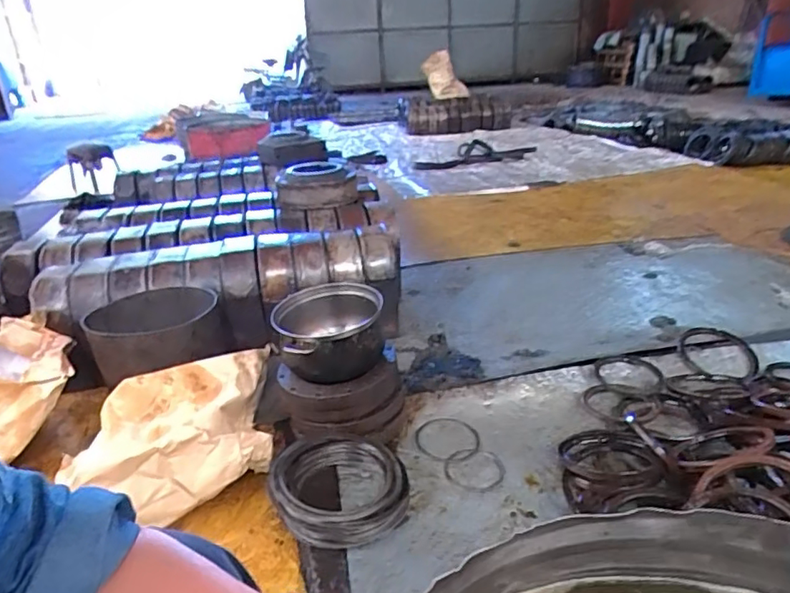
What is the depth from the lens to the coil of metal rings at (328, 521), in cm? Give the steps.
Edge pixels: (267, 490), (409, 490)
Physical size across the view ~ 24.4 cm
Size in pixels = 409 - 267 = 142 px
Focal length ~ 550 px
Distance from the camera = focal length * physical size / size in pixels = 550 * 24.4 / 142 = 94.5 cm
